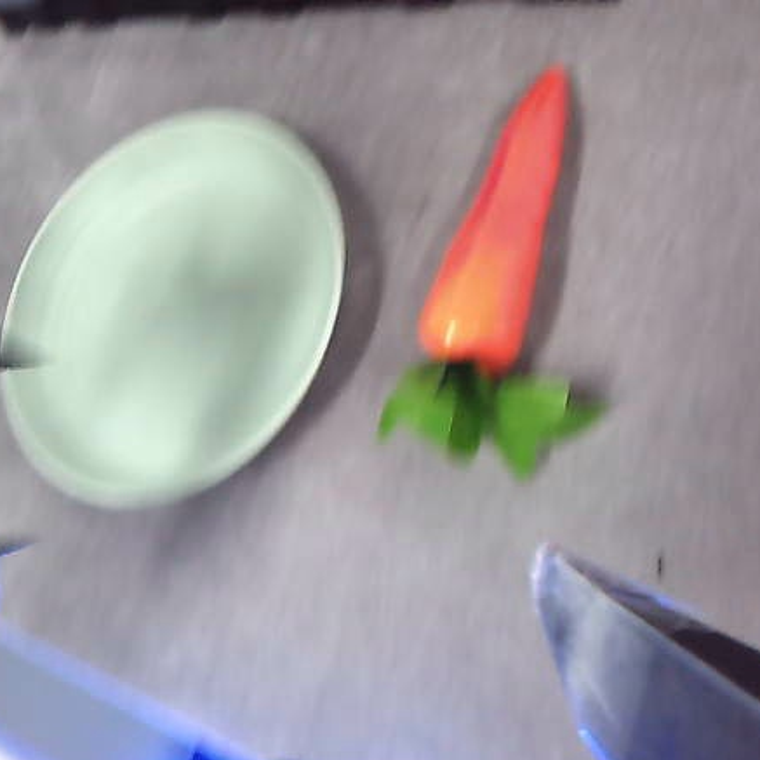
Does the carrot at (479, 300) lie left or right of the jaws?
Right
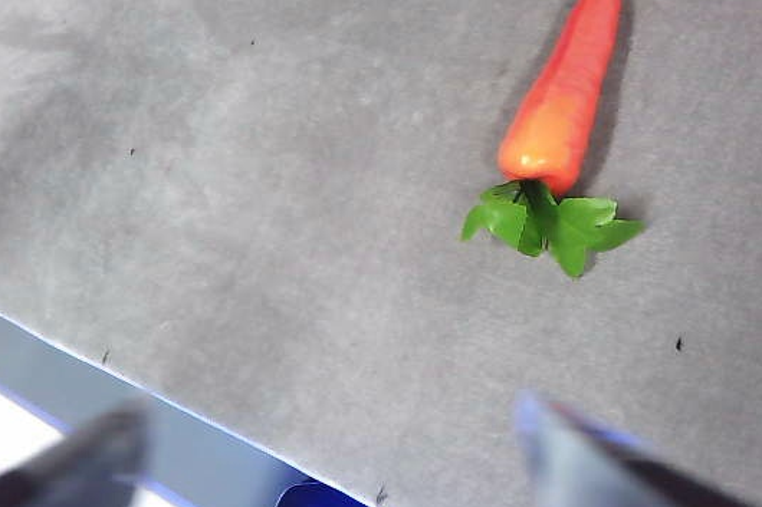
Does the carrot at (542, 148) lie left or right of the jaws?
Right
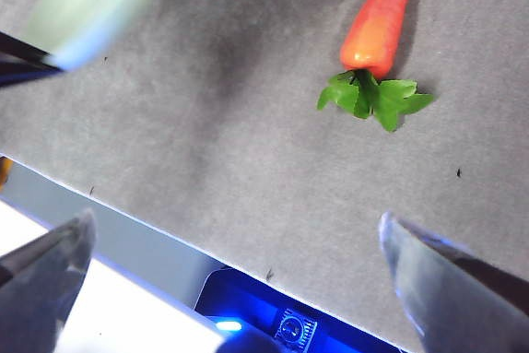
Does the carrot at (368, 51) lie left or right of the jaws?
Right
